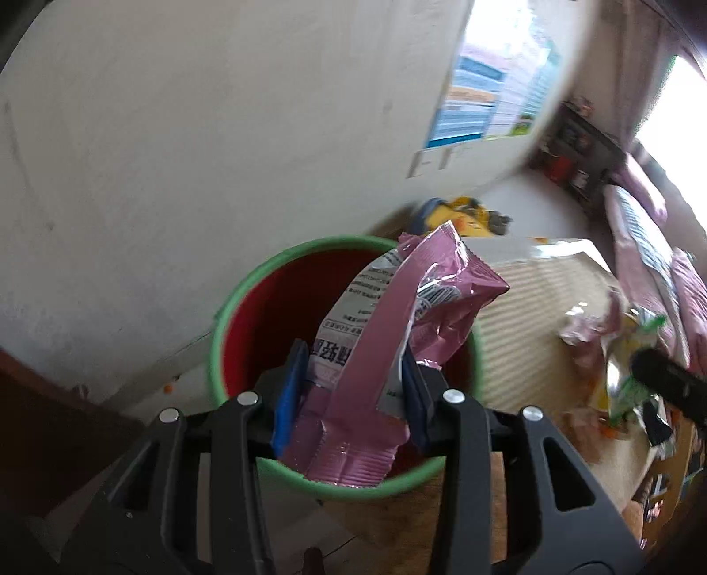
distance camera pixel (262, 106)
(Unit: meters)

It's 0.301 m away.

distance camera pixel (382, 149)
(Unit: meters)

It's 0.546 m away.

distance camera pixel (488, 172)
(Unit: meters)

It's 1.171 m away.

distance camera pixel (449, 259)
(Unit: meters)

It's 0.132 m away.

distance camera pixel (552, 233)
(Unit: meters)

It's 1.312 m away.

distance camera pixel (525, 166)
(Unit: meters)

It's 1.758 m away.

